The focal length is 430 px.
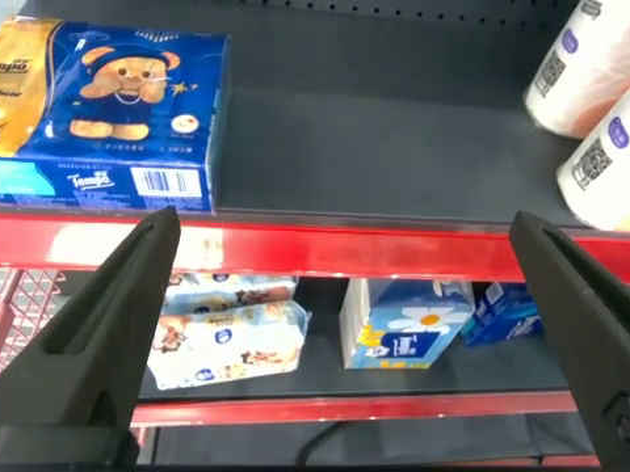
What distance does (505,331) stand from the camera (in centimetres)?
69.1

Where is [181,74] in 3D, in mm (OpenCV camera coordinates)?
(-91, -111, 294)

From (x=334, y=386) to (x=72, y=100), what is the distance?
20.76 inches

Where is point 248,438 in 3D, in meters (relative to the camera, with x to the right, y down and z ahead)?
(-0.148, 0.451, 0.947)

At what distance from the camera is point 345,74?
40.9 cm

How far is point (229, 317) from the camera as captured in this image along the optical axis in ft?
1.94

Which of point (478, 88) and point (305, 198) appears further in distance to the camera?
point (478, 88)

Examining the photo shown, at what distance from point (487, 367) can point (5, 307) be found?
0.68 meters

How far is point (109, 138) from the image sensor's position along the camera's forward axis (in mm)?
253

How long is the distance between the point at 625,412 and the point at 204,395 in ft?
2.05

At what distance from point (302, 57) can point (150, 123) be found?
0.681 feet

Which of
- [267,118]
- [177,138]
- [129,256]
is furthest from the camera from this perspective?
[267,118]

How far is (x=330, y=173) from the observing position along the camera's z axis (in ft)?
1.07

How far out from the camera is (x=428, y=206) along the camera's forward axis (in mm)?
320

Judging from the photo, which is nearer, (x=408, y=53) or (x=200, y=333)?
(x=408, y=53)

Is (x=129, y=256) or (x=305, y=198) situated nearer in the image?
(x=129, y=256)

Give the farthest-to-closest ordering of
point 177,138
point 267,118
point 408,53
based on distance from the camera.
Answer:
1. point 408,53
2. point 267,118
3. point 177,138

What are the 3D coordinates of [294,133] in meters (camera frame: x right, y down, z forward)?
(-0.017, -0.084, 0.350)

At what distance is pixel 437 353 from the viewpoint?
62.9 cm

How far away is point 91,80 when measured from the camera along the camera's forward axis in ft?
0.92

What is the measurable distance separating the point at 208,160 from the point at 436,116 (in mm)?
227

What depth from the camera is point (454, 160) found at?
35.4 cm

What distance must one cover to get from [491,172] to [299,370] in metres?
0.43
